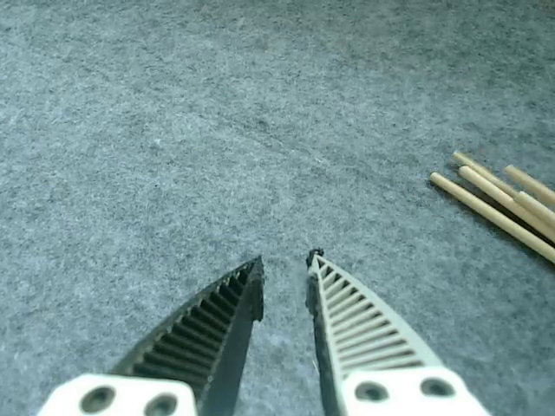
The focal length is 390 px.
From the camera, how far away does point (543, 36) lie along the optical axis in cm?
25.6

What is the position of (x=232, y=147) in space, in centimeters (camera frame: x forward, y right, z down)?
(21.7, -2.5, -3.3)

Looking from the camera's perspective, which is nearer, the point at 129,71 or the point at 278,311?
the point at 278,311

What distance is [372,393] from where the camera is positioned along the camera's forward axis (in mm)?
72

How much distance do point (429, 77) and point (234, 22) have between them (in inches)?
5.28

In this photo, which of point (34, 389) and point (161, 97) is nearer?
point (34, 389)

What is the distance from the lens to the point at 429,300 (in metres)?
0.174

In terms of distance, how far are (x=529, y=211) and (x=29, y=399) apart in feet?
0.768

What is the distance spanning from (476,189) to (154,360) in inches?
7.00

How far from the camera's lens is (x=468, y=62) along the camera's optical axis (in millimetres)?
246

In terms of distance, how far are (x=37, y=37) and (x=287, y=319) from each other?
0.251 meters

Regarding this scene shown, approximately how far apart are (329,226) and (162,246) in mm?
81

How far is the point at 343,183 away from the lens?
0.669ft

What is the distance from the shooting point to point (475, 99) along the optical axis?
231mm

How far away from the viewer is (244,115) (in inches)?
8.96

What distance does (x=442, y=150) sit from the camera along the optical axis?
0.213 metres

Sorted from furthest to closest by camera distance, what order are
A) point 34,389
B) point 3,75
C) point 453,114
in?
1. point 3,75
2. point 453,114
3. point 34,389

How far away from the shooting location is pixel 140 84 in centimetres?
24.1

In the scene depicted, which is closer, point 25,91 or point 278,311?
point 278,311

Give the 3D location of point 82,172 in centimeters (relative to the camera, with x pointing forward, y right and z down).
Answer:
(21.0, -10.4, -1.9)

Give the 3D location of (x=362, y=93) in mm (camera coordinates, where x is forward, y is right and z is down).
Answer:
(235, 51, -69)

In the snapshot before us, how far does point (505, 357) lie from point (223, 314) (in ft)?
0.417

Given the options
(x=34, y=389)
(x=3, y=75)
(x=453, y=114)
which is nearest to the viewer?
(x=34, y=389)
